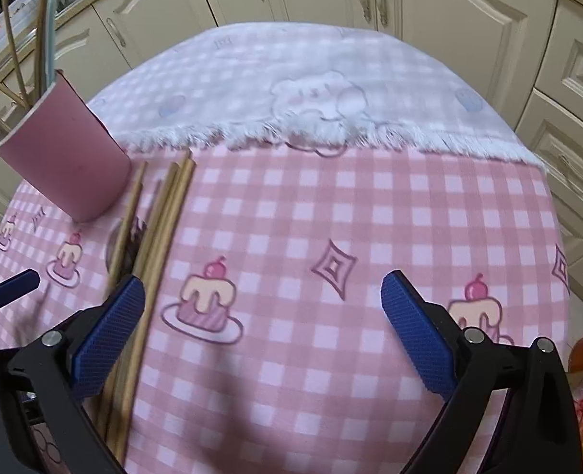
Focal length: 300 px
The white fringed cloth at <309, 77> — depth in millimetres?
About 226mm from the camera.
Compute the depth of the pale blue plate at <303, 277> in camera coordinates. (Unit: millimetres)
There isn't a pale blue plate in this view.
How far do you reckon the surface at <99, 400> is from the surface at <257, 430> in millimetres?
Best guess: 105mm.
